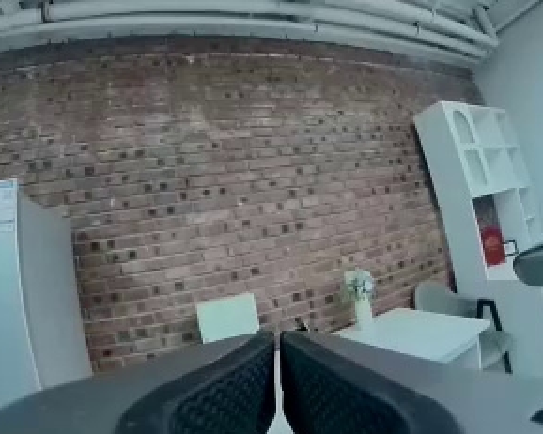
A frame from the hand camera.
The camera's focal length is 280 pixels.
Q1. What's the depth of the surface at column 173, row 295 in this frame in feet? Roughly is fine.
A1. 4 feet

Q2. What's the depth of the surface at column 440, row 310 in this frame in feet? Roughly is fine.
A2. 5 feet

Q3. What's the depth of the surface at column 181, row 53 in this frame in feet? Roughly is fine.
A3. 4 feet

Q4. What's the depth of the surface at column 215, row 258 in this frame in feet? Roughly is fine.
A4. 4 feet

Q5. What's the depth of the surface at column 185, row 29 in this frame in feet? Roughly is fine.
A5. 4 feet

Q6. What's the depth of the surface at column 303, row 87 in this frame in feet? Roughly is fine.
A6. 5 feet

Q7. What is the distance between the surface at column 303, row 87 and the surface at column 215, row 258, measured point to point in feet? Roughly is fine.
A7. 4 feet

